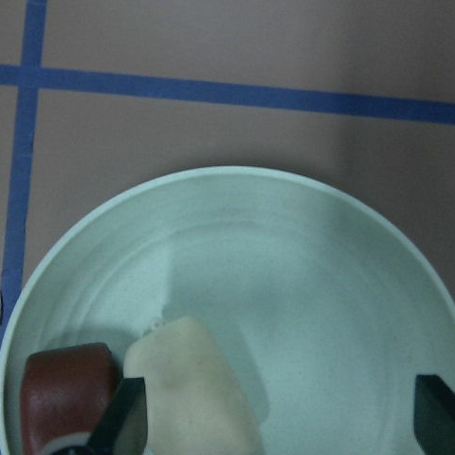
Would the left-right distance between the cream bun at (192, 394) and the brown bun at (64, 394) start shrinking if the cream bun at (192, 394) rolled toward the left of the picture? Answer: yes
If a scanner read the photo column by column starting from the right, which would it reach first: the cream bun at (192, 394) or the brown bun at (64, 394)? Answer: the cream bun
